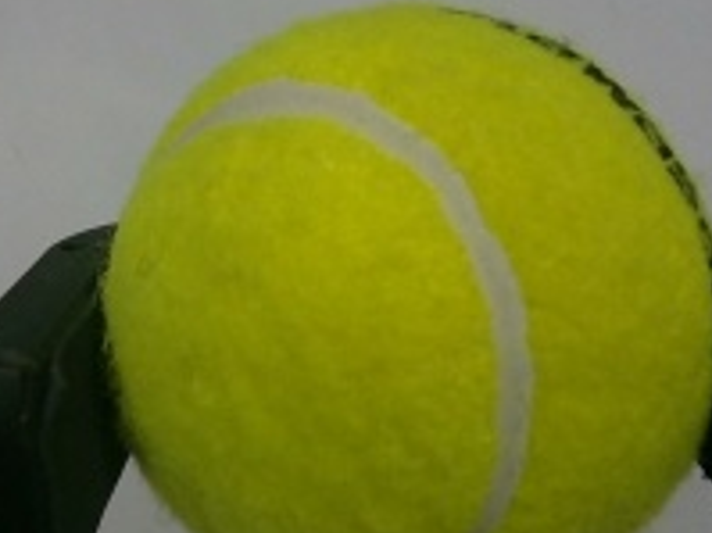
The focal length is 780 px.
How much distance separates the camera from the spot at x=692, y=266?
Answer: 7.1 centimeters.
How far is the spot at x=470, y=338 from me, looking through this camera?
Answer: 6.2 centimeters.
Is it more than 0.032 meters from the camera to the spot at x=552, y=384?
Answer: Yep.
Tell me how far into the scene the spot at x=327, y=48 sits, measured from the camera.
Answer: 7.0 centimeters.
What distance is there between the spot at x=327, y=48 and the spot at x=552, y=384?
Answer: 3.5 centimeters.
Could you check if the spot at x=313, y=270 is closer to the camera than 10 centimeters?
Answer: Yep.
